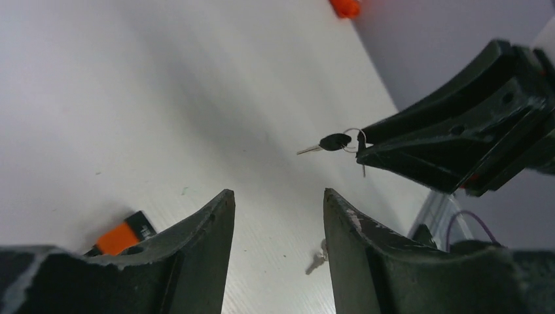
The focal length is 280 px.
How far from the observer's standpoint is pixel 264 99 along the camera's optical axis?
40.3 cm

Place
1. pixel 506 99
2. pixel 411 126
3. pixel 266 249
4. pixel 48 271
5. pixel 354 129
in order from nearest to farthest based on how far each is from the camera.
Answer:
pixel 48 271 < pixel 506 99 < pixel 411 126 < pixel 266 249 < pixel 354 129

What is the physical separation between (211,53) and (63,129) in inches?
7.50

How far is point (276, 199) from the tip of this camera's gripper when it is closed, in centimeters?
22.8

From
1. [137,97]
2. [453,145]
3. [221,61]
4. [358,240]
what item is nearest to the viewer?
[358,240]

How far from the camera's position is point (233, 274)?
313 mm

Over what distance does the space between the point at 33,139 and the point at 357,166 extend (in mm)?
435

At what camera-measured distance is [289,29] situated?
475 mm

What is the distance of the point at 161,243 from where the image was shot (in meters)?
0.080

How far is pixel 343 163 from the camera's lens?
0.479 m

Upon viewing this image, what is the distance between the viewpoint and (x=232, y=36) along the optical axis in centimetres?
39.4

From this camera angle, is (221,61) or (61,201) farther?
(221,61)

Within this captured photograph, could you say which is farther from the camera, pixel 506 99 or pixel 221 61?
pixel 221 61

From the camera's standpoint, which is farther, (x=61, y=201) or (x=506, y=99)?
(x=61, y=201)

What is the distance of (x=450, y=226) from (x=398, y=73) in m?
0.390

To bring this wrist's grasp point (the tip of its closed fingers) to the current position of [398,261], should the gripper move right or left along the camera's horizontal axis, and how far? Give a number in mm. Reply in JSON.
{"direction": "right", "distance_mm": 25}

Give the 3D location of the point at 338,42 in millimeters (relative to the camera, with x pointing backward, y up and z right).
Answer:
(-562, 230, 113)

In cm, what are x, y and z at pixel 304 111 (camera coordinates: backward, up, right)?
(-44.9, 7.4, 3.6)

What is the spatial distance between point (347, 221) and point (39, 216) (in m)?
0.252

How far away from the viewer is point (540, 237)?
2.180ft

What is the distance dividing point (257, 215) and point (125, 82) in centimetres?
20.8

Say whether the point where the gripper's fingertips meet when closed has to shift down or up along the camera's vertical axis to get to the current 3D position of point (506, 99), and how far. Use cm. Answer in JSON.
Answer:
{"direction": "up", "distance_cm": 5.5}

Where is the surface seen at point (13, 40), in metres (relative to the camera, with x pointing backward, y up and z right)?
(-0.241, 0.101, -0.230)

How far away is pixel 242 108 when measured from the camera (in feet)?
1.231

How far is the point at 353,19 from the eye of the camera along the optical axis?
0.683m

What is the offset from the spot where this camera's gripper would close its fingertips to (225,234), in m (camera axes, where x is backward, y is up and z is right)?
(0.023, -0.016, -0.023)

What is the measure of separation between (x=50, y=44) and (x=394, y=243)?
32.8 cm
